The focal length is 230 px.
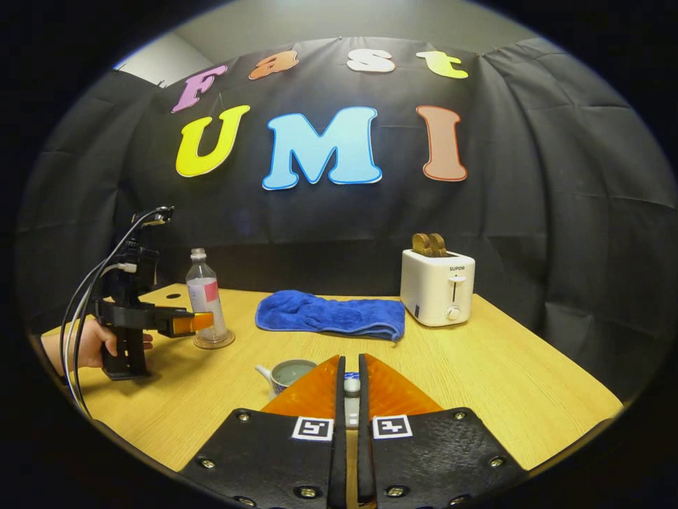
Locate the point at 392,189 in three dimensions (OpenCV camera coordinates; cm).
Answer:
(15.4, -21.6, 62.0)

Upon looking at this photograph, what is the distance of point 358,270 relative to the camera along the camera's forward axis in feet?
2.17

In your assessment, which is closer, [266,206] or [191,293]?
[191,293]

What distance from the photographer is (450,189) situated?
60.6cm

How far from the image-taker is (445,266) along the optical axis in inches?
16.06

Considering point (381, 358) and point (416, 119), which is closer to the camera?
point (381, 358)

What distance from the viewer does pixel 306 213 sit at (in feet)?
2.13

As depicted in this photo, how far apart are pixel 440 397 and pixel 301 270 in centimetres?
54.9

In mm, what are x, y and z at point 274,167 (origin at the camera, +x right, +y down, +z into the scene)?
(-205, -311, 636)

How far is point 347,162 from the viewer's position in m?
0.61

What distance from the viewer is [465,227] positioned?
0.62 meters

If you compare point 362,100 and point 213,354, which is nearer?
point 213,354

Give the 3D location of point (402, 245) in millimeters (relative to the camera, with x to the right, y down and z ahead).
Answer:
(188, -30, 641)

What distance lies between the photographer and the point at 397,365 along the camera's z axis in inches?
12.09

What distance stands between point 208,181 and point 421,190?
2.330ft

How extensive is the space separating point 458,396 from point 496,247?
0.57m

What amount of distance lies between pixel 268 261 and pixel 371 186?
1.336 ft

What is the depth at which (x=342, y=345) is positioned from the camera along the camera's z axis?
389 mm

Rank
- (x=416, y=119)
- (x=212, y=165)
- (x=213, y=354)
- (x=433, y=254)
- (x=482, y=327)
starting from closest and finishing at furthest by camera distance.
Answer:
(x=213, y=354)
(x=482, y=327)
(x=433, y=254)
(x=416, y=119)
(x=212, y=165)

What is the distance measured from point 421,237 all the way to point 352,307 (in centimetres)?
25.2

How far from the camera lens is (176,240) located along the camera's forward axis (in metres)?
0.69

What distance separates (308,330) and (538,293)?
64.6 centimetres

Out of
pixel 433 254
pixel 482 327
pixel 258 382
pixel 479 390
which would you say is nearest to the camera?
pixel 479 390
